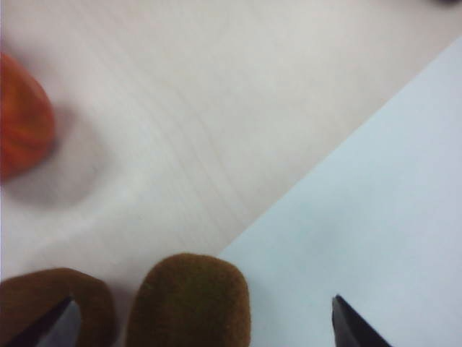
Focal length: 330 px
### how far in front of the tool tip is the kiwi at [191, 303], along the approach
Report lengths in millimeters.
30 millimeters

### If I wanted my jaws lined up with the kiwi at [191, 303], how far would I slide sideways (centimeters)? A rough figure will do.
1 centimeter left

